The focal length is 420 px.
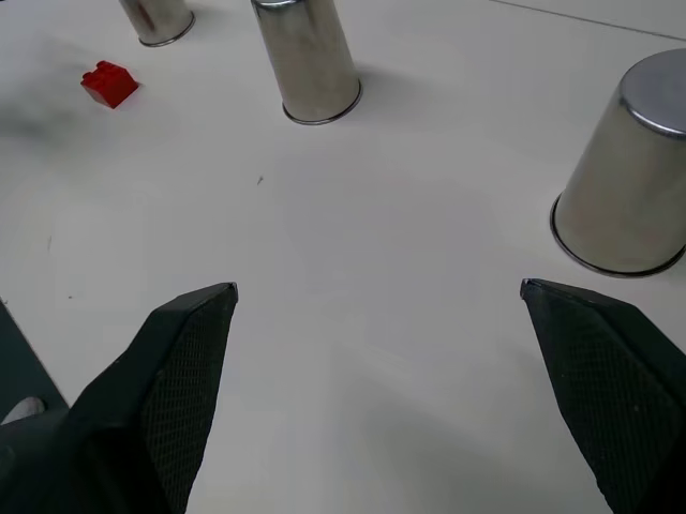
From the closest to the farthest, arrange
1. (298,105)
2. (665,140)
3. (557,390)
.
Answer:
(557,390)
(665,140)
(298,105)

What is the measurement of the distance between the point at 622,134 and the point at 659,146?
0.044 feet

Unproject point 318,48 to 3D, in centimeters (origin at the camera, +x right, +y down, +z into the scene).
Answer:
(-1.1, -12.4, 25.0)

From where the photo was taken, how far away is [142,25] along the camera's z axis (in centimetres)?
37.6

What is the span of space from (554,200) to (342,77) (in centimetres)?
15.2

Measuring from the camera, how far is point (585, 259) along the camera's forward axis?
20.6cm

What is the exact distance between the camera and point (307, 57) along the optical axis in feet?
0.828

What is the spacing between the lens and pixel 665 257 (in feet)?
0.622

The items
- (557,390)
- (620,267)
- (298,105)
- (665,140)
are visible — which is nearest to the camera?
(557,390)

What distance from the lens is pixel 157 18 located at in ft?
1.233

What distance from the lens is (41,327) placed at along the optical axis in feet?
0.837

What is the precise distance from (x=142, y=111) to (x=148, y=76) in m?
0.046

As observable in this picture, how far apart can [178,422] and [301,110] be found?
0.834 ft

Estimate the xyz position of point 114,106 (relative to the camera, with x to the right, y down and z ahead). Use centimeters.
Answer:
(-18.8, -12.7, 35.3)

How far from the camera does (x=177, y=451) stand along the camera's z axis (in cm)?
6.5

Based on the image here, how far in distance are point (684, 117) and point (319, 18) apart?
0.183 m

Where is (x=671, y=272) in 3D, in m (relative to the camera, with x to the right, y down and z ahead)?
(0.157, 0.007, 0.196)

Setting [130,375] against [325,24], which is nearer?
[130,375]

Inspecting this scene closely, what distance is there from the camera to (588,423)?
0.246 ft

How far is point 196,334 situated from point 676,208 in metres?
0.186

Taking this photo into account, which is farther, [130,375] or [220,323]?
[220,323]

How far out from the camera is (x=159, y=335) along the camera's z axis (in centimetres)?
6.9

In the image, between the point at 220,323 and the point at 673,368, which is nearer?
the point at 673,368
